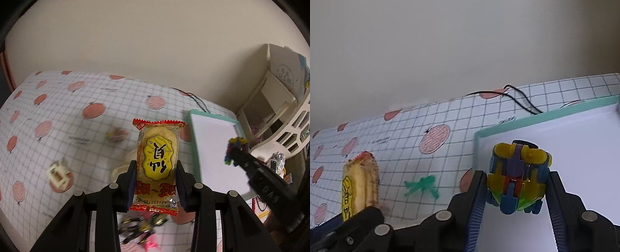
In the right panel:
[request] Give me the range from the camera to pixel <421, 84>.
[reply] 561 millimetres
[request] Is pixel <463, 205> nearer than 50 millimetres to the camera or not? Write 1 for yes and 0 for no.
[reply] 0
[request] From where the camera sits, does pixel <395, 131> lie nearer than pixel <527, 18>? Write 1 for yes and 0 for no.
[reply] 0
